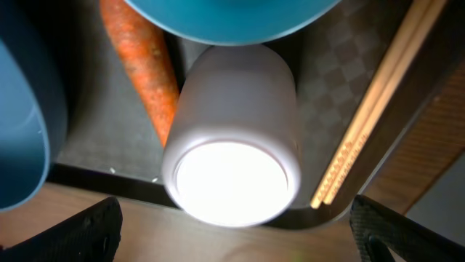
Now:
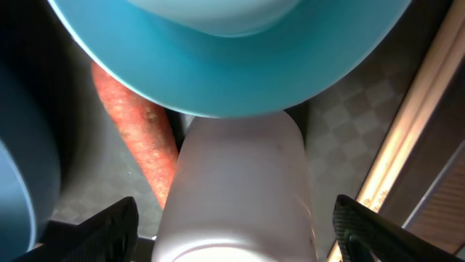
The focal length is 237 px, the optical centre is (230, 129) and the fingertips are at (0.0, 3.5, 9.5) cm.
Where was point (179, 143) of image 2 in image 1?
[180, 85]
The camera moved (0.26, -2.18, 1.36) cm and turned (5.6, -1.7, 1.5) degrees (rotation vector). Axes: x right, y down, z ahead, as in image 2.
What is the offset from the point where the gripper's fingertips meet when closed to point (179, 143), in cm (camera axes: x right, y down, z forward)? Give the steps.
Match in image 1: (180, 85)
Lens distortion: small
Without the rotation = (180, 85) rotated by (-5.6, 1.7, -1.5) degrees = (187, 110)
Disparity in y = 110 - 143 = -33 px
Pixels from centre = 110 - 129 = -19 px
Depth = (focal length * move down - pixels from centre * move ahead) / disparity = (237 * (-2.18) - (-19) * 1.36) / (-33) = (-516.66 - (-25.84)) / (-33) = -490.82 / (-33) = 14.9 cm
Right of the camera = (x - centre x) * depth / focal length = (179 - 230) * 14.9 / 237 = -3.2 cm
Down from the camera = (y - centre y) * depth / focal length = (143 - 129) * 14.9 / 237 = 0.9 cm
Offset = (right, down, depth) - fingertips = (-3.2, 0.9, 14.9) - (0.0, 3.5, 9.5) = (-3.2, -2.6, 5.4) cm
If I closed now, would that point be between the fingertips? no
